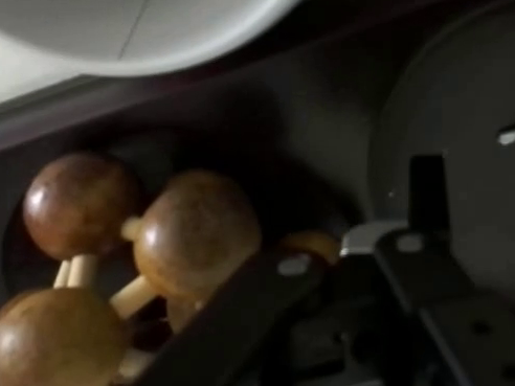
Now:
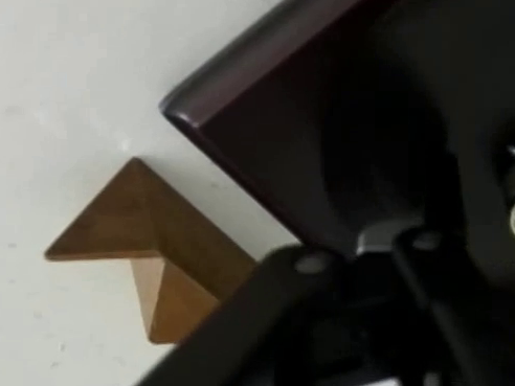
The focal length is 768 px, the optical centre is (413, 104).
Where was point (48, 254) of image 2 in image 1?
out of view
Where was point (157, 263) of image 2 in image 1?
out of view
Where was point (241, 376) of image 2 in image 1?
on the gripper
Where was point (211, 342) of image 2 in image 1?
on the gripper
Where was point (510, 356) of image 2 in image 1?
on the gripper
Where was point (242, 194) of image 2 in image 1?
out of view
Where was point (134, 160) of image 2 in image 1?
out of view
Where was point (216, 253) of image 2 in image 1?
out of view
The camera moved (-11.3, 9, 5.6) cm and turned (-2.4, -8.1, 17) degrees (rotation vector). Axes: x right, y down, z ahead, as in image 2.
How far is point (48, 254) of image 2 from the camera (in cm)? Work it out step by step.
Same point in image 1: out of view, so can't triangulate
Estimated depth ≈ 16.2 cm
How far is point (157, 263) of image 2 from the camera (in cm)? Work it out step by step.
Same point in image 1: out of view, so can't triangulate
Estimated depth ≈ 16.8 cm
